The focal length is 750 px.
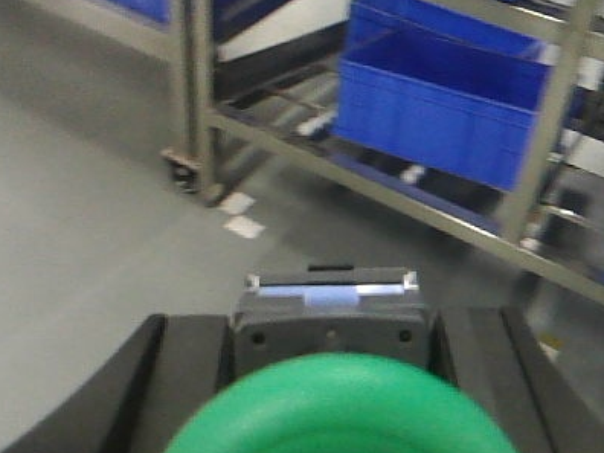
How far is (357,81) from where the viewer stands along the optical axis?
140.2 centimetres

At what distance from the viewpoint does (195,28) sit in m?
1.40

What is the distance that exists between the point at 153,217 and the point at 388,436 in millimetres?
1619

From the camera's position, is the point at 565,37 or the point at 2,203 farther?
the point at 2,203

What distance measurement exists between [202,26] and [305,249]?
0.52 meters

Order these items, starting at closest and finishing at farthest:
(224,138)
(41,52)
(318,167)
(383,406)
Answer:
(383,406)
(318,167)
(224,138)
(41,52)

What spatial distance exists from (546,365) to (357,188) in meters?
1.29

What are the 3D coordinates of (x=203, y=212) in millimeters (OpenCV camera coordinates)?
(-218, -31, 1681)

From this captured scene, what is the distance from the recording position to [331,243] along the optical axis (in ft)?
5.38

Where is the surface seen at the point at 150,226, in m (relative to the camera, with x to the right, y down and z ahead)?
(-0.326, -0.001, 1.640)

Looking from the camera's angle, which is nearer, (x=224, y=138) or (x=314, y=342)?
(x=314, y=342)

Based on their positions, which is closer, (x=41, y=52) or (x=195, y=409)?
(x=195, y=409)

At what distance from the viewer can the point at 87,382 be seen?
99mm

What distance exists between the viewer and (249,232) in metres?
1.64

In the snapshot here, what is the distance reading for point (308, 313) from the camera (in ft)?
0.49

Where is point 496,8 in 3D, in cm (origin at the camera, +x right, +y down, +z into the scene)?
(27.1, -30.5, 102.6)

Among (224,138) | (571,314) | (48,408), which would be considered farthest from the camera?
(224,138)

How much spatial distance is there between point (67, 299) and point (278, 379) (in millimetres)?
1471

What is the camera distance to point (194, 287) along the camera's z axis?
151.9cm

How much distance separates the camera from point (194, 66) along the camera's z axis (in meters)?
1.47

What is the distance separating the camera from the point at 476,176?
137.2cm

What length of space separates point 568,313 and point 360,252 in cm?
44.2

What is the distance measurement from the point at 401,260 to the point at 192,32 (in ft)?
2.10
